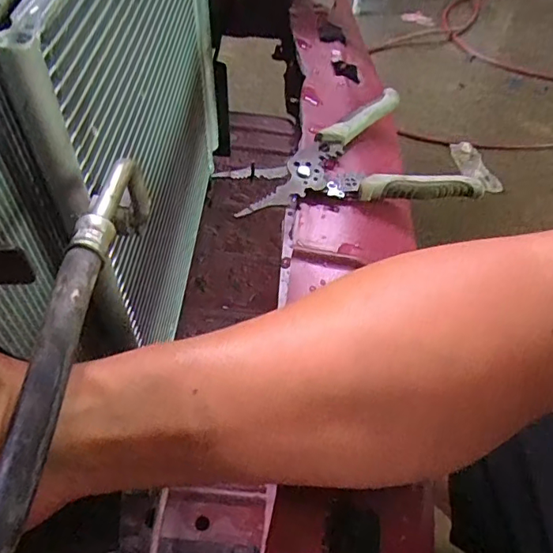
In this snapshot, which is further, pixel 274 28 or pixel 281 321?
pixel 274 28

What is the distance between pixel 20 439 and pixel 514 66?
1853 millimetres

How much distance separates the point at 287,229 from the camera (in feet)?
1.640

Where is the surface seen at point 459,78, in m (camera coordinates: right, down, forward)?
(0.587, -0.635, 1.669)

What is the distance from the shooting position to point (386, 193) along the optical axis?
0.396 m

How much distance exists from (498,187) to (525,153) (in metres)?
0.185

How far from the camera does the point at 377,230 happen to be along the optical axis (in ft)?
1.279

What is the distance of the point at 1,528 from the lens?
0.177 meters

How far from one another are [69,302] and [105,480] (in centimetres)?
8.0

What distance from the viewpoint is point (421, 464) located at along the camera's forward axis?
25.2cm

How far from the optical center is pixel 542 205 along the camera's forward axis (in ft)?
4.119

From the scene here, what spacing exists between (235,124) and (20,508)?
2.662 feet

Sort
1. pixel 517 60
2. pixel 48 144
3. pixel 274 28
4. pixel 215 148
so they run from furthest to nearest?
pixel 517 60, pixel 215 148, pixel 274 28, pixel 48 144

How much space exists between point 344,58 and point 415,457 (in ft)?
1.362

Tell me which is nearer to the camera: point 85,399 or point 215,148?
point 85,399

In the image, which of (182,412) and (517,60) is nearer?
(182,412)

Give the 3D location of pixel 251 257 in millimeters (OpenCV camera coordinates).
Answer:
(-36, -28, 746)

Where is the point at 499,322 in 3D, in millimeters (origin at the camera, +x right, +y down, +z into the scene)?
(104, 21, 242)

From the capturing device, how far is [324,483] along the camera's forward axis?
24.8 cm

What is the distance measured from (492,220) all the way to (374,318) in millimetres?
1067

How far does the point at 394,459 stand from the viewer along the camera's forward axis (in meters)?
0.245

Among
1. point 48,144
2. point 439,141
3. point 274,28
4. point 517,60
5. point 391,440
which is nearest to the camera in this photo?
point 391,440

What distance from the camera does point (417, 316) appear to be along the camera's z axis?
9.54 inches
